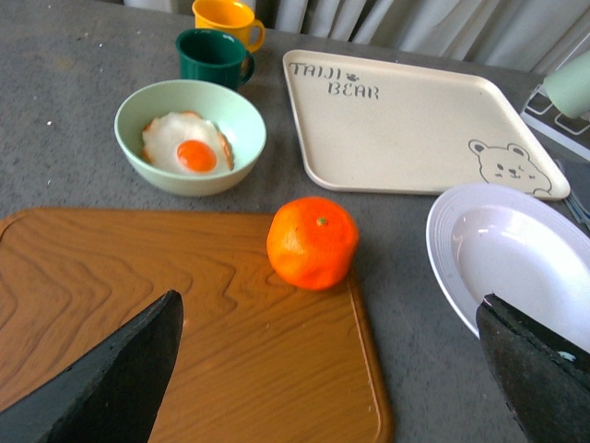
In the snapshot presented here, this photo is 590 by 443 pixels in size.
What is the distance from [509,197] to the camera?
403 mm

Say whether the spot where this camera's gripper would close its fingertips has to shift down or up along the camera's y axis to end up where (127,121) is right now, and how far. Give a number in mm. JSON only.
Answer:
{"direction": "up", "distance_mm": 114}

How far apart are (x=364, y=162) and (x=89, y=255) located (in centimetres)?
29.6

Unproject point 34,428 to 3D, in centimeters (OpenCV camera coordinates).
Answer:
(-4.0, 3.1, 5.6)

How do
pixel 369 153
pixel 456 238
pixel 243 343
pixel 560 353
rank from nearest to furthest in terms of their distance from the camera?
pixel 560 353
pixel 243 343
pixel 456 238
pixel 369 153

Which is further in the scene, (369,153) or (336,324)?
(369,153)

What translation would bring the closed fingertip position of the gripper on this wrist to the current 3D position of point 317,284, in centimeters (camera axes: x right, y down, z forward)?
(0.9, 2.3, 18.0)

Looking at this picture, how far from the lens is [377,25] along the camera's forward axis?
59.6 cm

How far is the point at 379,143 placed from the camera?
1.498ft

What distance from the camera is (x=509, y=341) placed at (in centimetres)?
8.6

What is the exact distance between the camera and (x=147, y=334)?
0.080 metres

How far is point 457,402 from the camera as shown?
285mm

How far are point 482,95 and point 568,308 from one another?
377 millimetres

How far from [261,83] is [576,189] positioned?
440 millimetres

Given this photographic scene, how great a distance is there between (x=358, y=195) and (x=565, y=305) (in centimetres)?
23.0

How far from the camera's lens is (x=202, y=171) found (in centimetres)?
33.6

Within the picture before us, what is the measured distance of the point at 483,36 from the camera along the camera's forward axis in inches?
25.59

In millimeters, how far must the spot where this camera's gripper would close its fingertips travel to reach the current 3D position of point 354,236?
184

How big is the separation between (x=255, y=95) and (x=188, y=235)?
232 mm

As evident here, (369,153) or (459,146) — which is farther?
(459,146)

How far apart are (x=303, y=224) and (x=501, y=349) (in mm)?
190

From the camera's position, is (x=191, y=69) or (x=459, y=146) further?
(x=459, y=146)

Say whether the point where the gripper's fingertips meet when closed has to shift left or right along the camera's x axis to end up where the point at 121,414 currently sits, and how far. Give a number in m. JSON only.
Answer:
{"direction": "left", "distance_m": 0.043}

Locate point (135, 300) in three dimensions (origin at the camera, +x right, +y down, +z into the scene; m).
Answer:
(-0.117, 0.054, 0.268)

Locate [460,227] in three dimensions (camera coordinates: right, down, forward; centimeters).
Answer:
(17.0, 0.1, 37.4)

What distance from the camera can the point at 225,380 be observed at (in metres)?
0.251

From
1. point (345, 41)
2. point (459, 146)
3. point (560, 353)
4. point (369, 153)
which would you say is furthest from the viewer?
point (345, 41)
